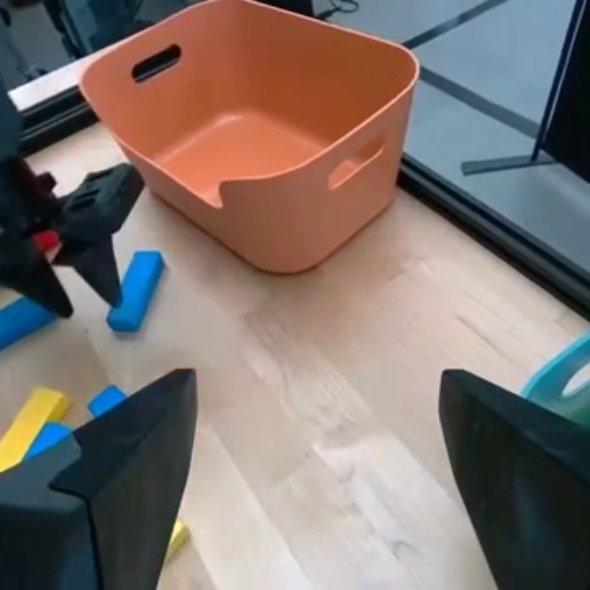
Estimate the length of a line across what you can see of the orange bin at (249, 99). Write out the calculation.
Real size ≈ 28.3 cm
Opposite edges: (80, 81), (394, 176)
Size in pixels = √((394 − 80)² + (176 − 81)²) = 328 px
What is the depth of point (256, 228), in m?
0.39
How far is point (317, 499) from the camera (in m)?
0.32
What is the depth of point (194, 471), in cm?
34.8
